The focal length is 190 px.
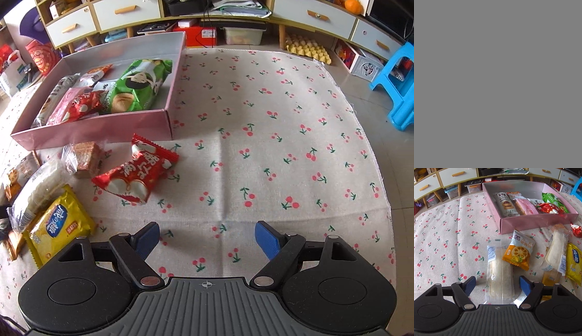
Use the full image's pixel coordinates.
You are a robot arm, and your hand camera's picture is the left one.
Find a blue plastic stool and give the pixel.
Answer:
(398, 85)

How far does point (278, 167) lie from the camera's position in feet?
0.60

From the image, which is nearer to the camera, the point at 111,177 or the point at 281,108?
the point at 111,177

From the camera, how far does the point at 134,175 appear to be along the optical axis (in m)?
0.15

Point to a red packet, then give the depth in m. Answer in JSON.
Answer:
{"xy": [137, 173], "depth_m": 0.155}

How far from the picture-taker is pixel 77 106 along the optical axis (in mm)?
166

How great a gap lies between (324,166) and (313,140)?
0.115 feet

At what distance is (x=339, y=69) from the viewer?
2.681 ft

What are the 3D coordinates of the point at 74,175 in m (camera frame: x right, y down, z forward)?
(-0.147, -0.003, 0.177)

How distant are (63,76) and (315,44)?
129.7cm

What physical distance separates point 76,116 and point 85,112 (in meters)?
0.01

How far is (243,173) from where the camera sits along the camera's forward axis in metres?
0.18

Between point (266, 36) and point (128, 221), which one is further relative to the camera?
point (266, 36)

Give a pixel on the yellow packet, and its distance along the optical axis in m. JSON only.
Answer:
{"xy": [56, 230], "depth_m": 0.137}

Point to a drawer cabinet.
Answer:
(124, 13)

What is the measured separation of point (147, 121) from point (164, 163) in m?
0.04

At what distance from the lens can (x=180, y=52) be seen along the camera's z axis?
0.694 ft

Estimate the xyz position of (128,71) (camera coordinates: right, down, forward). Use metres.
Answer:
(-0.095, -0.127, 0.191)

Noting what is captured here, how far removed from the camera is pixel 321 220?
0.516 ft

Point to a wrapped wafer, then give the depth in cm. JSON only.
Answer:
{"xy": [84, 157], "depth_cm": 17.1}

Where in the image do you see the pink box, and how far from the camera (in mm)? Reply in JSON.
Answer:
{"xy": [103, 129], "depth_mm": 177}

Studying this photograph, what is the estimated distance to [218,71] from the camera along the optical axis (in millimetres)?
254
